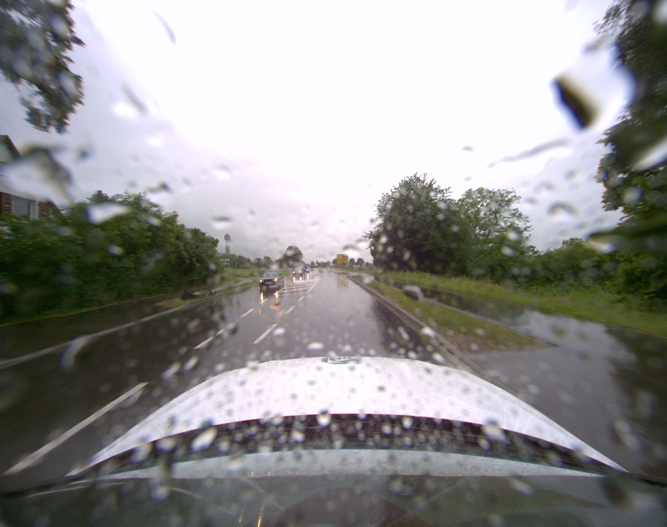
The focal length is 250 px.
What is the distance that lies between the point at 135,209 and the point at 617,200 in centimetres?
2549

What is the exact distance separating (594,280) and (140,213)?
157 feet

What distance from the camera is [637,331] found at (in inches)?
204

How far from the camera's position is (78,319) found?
9975 mm

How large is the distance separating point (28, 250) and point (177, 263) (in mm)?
7776

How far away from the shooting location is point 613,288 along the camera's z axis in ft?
42.4

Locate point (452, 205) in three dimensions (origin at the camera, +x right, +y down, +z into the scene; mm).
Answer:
(15461, -7599, 33864)

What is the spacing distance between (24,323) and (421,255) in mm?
36586

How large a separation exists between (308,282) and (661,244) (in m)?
21.2

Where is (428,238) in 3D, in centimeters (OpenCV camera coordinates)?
(1108, -282, 3057)

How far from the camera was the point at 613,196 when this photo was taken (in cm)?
1330

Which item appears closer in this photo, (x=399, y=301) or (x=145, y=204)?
(x=399, y=301)

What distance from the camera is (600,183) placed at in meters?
14.3

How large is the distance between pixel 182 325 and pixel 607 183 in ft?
89.1

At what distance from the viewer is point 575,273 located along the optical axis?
33631mm

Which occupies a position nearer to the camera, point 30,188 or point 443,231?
point 30,188

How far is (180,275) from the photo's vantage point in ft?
56.5

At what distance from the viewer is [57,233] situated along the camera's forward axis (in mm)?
9166

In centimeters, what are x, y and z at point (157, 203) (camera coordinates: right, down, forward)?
(-1043, -332, 1442)

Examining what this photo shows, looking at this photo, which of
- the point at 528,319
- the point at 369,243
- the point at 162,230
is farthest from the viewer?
the point at 369,243

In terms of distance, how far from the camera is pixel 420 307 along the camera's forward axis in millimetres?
7959

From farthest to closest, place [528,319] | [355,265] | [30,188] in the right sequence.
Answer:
1. [355,265]
2. [30,188]
3. [528,319]

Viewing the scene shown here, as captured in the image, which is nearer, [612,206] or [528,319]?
[528,319]
